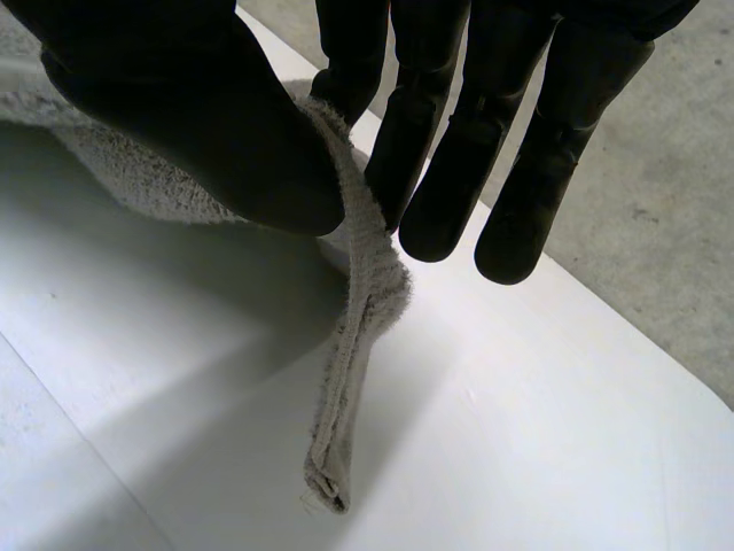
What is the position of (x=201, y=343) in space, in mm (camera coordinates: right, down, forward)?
(-73, 33, 204)

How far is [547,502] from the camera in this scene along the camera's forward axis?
245mm

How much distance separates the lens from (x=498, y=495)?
0.752ft

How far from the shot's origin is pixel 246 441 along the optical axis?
0.181 metres

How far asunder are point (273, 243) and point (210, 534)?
0.563 feet

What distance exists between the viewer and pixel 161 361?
0.187 meters

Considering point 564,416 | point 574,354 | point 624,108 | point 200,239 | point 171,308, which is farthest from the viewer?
point 624,108

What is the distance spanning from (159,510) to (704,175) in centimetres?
58.2

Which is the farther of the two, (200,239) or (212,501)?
(200,239)

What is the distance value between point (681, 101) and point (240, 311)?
0.512 m

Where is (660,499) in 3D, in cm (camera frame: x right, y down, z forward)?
(20.1, 15.4, 30.3)

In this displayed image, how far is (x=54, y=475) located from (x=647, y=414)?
426mm

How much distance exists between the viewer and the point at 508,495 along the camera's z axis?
0.233 meters

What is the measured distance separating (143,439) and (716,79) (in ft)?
1.934

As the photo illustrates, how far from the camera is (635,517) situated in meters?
0.276

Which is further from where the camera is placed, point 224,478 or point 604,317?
point 604,317

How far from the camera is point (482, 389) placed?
28.6 centimetres

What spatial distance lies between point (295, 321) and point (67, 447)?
0.118m

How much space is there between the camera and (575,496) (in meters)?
0.260

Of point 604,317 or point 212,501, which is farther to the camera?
point 604,317

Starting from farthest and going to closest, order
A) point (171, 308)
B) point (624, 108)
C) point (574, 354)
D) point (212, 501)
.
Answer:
point (624, 108) → point (574, 354) → point (171, 308) → point (212, 501)

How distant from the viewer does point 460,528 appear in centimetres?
20.3

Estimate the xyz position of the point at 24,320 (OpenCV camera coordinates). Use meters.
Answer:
(-0.129, 0.019, 0.171)
